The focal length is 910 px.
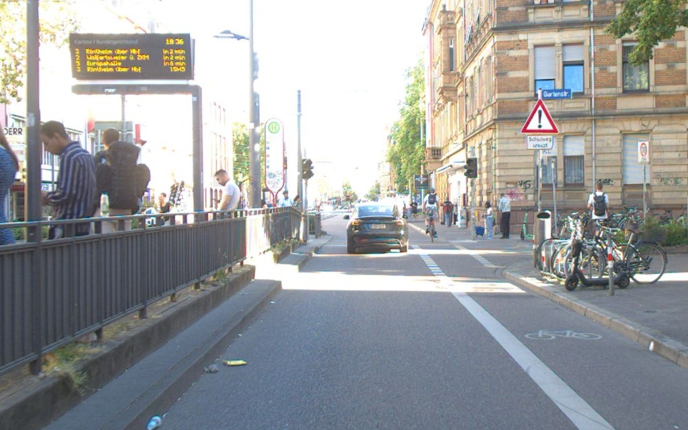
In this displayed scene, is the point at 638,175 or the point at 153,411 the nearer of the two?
the point at 153,411

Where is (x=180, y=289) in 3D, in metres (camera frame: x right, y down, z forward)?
(-1.86, 0.80, 10.50)

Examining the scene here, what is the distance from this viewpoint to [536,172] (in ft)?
126

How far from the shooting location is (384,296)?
49.5 ft

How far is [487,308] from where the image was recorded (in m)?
13.2

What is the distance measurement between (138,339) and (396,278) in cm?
1106

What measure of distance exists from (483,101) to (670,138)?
32.8 feet

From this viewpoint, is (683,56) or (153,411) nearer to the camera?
(153,411)

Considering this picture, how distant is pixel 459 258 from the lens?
24111 mm

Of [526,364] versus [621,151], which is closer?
[526,364]

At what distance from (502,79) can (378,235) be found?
15051 millimetres

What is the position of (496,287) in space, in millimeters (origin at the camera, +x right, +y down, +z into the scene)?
(2809, 1271, 16585)

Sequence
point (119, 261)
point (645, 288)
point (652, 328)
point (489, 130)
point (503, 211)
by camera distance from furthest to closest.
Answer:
point (489, 130) > point (503, 211) > point (645, 288) > point (652, 328) > point (119, 261)

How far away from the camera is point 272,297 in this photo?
14399mm

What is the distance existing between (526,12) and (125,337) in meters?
33.1

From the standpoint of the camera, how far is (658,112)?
36406mm

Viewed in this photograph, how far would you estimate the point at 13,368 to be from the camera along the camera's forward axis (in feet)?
18.4

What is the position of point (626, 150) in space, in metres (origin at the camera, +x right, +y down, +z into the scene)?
(11.84, -2.56, 37.29)

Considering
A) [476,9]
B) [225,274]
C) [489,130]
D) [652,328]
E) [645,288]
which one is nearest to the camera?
[652,328]

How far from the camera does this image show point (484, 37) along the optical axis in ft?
132

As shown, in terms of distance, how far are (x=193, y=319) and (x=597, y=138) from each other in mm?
29873

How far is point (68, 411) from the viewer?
242 inches

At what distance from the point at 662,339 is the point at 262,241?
1055cm
